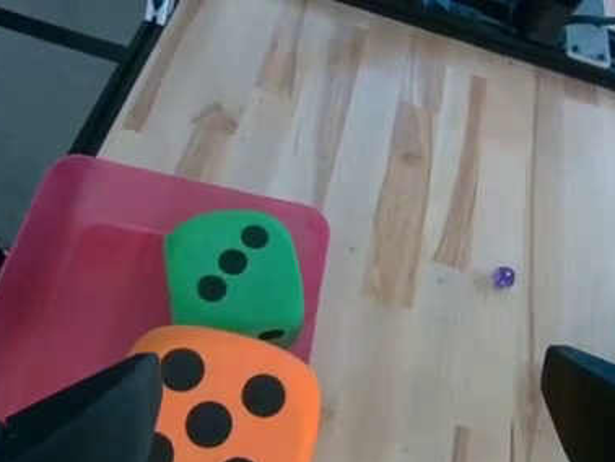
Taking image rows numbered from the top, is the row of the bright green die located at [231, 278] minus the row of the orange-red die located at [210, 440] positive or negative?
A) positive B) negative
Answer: B
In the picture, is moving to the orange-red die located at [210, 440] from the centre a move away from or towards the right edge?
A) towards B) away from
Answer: B
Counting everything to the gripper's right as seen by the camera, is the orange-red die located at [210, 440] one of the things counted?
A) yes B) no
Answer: B
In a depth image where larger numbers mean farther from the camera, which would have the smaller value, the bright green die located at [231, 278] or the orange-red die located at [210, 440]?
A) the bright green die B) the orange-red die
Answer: B
